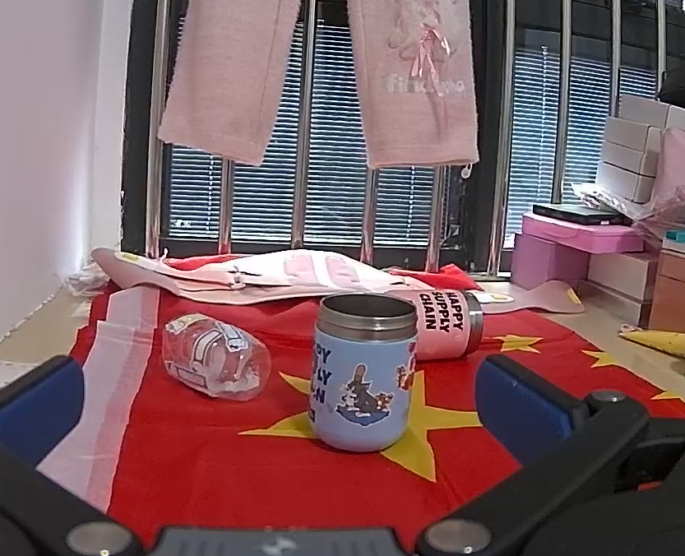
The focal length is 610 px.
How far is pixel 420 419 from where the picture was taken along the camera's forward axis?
0.545 metres

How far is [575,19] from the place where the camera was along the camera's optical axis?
116.8 centimetres

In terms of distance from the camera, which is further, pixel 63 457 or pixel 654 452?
pixel 63 457

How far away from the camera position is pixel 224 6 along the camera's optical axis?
915 mm

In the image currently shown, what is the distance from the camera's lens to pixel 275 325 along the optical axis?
749mm

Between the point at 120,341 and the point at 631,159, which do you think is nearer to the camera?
the point at 120,341

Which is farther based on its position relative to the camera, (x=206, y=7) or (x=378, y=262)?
(x=378, y=262)

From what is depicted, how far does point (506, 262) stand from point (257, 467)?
91.3 centimetres

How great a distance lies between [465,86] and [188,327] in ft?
2.305

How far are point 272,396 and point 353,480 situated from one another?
0.162 m

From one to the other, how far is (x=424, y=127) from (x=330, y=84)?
0.687ft

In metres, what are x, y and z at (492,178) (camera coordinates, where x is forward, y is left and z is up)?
(1.183, -0.300, 0.191)

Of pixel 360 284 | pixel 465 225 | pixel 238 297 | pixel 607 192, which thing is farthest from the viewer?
pixel 465 225

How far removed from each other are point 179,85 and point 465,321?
0.622 m

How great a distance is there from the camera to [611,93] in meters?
1.172

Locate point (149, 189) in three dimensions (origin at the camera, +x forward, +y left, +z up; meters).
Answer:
(1.043, 0.343, 0.154)

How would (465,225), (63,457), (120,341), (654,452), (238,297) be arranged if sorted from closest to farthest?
1. (654,452)
2. (63,457)
3. (120,341)
4. (238,297)
5. (465,225)

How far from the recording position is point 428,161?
3.364 feet

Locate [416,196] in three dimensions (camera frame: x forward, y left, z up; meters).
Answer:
(1.212, -0.149, 0.160)

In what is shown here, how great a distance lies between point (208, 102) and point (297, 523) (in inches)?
29.42

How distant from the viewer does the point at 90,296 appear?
86.0cm

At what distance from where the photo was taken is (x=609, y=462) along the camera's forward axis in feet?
0.264

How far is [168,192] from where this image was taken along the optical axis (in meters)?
1.137
